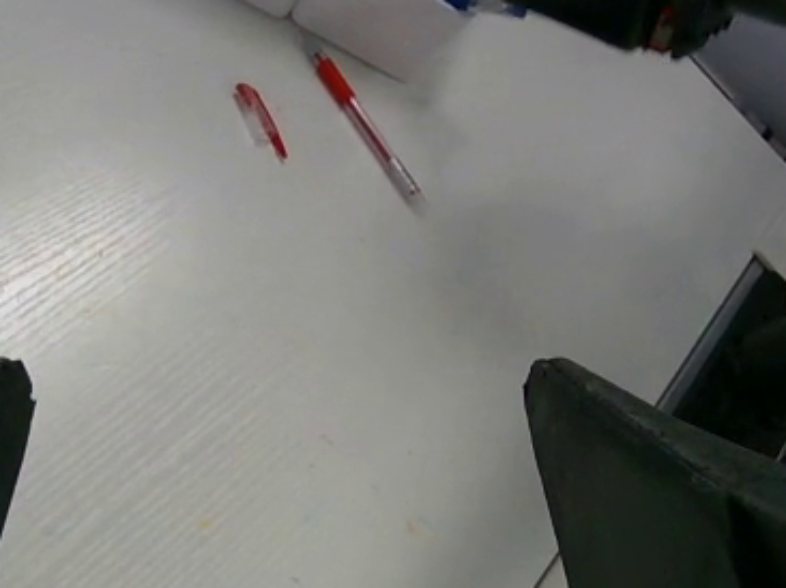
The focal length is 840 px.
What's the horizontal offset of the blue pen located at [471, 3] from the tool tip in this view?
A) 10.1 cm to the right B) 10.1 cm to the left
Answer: A
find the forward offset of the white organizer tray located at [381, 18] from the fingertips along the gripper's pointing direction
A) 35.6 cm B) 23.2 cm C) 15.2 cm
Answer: A
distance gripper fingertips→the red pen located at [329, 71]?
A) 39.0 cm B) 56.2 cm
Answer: A
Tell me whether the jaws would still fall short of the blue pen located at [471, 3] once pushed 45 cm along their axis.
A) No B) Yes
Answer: A
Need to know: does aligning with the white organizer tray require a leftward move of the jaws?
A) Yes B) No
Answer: B
